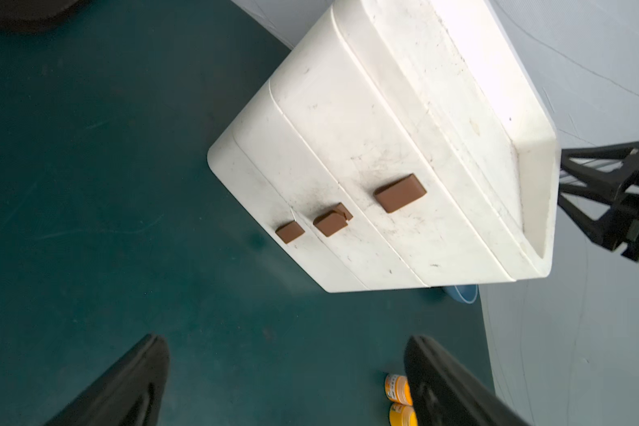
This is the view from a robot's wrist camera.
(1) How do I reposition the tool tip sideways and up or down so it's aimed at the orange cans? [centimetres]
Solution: Right 16.0 cm, then down 32.4 cm.
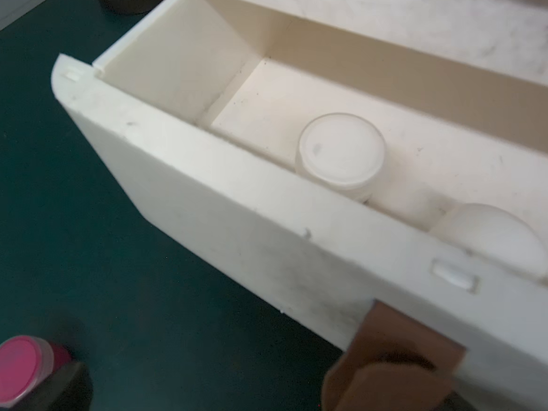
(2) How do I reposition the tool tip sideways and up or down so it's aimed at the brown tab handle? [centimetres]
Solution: Right 3.6 cm, then up 2.2 cm.
